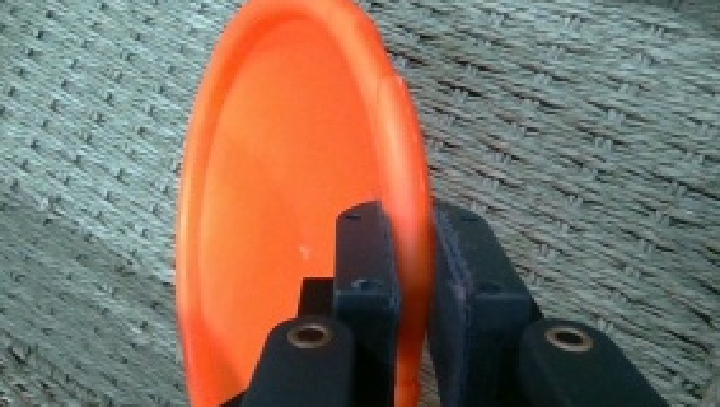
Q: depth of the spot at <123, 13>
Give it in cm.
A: About 25.8cm.
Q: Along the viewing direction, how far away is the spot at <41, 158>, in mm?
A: About 256mm.
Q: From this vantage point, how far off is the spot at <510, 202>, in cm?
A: About 19.2cm.
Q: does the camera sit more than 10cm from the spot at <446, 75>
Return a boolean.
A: True
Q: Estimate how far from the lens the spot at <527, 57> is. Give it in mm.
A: About 199mm.
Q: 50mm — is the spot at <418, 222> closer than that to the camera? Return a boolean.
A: False
